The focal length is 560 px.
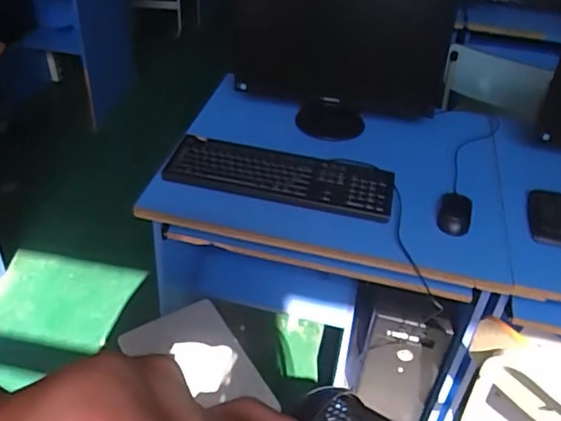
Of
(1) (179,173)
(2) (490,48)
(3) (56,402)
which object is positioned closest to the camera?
(3) (56,402)

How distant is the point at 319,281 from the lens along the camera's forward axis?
159.0cm

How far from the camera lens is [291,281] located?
1614 mm

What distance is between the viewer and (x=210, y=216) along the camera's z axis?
106.0 cm

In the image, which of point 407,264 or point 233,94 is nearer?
point 407,264

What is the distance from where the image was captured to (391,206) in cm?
112.0

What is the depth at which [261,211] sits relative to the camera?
1.068 m

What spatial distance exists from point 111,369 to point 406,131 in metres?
1.274

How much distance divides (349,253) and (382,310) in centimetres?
28.4

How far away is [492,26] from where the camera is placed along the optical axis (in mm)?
2174

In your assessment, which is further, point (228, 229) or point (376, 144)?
point (376, 144)

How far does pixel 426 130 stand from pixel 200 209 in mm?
635

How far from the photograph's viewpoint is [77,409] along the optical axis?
17.2cm

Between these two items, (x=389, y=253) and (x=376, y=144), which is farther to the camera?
(x=376, y=144)

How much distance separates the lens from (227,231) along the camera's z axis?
42.04 inches

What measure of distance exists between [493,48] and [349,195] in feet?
4.633

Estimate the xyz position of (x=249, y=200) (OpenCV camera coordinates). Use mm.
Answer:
(-62, -20, 1109)

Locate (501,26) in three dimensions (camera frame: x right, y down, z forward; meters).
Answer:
(0.893, -0.746, 2.214)

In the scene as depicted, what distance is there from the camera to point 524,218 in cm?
114.8

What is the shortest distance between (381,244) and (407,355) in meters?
0.417

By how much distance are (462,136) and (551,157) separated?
216 millimetres

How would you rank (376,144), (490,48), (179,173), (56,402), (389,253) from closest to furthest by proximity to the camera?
(56,402) < (389,253) < (179,173) < (376,144) < (490,48)

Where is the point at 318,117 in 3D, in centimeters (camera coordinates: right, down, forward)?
(9.2, -22.7, 135.0)
